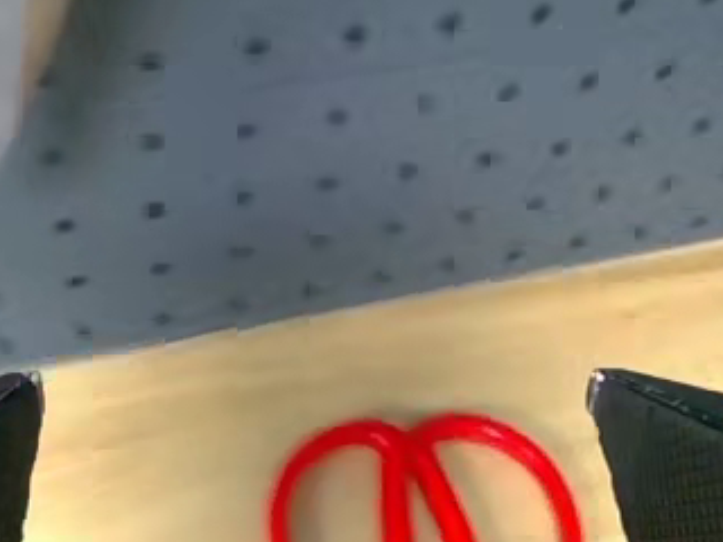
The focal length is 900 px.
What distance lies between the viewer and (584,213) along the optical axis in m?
0.313

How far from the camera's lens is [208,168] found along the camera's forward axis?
23.9 centimetres

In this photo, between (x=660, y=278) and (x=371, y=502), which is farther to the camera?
(x=660, y=278)

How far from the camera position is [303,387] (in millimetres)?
280

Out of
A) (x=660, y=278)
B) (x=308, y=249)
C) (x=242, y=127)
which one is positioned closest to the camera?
(x=242, y=127)

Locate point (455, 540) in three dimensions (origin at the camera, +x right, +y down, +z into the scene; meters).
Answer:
(0.026, 0.077, 0.252)

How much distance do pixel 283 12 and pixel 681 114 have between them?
5.66 inches

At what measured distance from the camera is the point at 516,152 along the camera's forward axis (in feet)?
0.917

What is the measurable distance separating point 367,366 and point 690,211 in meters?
0.132

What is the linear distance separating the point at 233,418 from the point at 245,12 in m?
0.122

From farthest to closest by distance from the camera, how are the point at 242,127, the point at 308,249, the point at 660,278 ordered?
1. the point at 660,278
2. the point at 308,249
3. the point at 242,127

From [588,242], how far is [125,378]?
16.8 cm

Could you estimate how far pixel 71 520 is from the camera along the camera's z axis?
0.239m

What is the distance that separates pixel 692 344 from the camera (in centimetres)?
31.5

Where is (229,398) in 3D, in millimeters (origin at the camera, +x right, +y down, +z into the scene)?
(-41, 40, 271)

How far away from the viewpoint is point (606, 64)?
0.265 m

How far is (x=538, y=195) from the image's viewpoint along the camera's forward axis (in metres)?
0.298

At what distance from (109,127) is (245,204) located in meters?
0.050

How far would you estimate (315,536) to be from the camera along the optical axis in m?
0.251

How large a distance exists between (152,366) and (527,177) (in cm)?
13.2

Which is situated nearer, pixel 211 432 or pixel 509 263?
pixel 211 432

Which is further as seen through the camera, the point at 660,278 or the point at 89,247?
the point at 660,278

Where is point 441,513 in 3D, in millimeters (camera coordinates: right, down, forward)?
(22, 70, 257)
